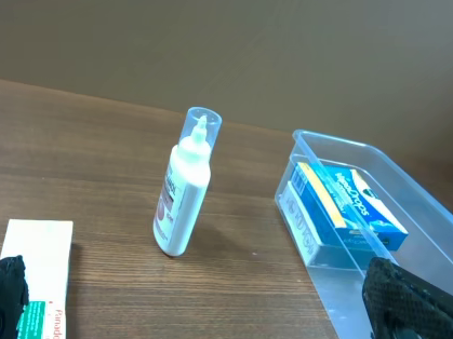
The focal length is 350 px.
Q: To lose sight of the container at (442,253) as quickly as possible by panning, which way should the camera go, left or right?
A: left
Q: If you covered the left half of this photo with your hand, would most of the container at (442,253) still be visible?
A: yes
